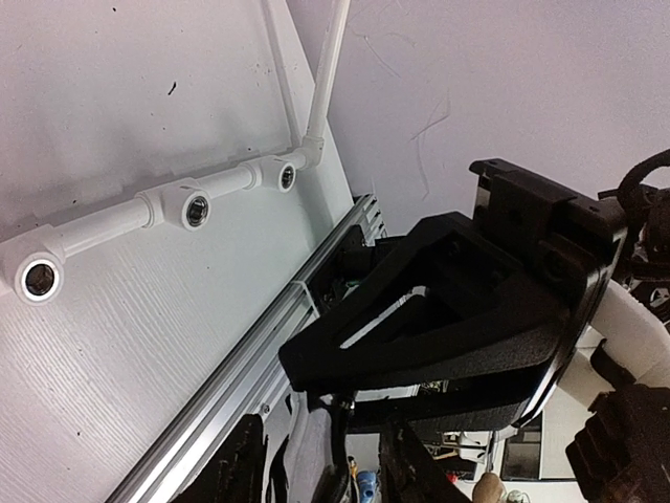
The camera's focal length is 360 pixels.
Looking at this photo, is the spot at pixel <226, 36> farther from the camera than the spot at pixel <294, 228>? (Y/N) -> N
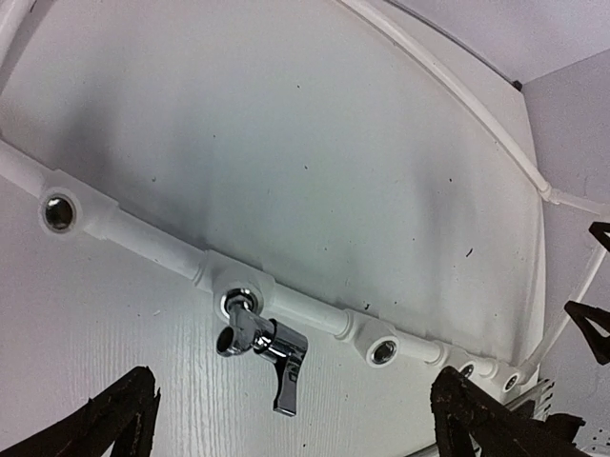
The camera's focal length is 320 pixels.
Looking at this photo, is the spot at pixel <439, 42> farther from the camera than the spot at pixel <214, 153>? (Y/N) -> Y
